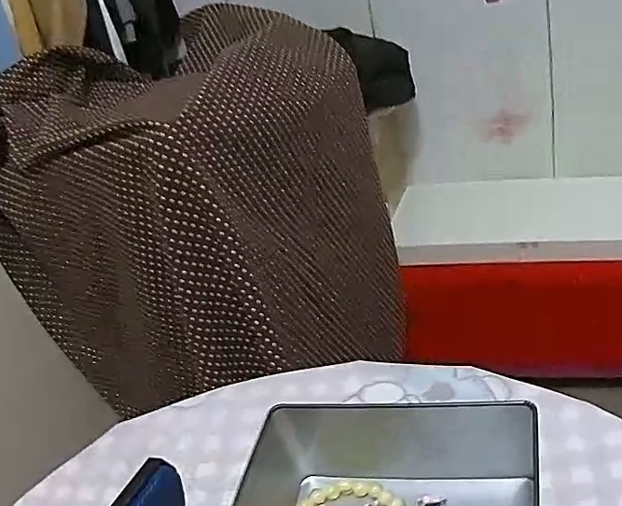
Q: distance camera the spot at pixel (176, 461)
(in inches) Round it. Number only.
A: 15
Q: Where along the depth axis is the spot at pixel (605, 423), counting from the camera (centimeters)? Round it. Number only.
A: 31
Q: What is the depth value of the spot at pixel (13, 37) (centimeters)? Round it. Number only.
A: 91
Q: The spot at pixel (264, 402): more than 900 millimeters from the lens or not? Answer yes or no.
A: no
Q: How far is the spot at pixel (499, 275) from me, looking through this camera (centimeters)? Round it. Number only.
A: 109
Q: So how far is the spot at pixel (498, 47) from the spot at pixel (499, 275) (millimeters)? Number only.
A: 520
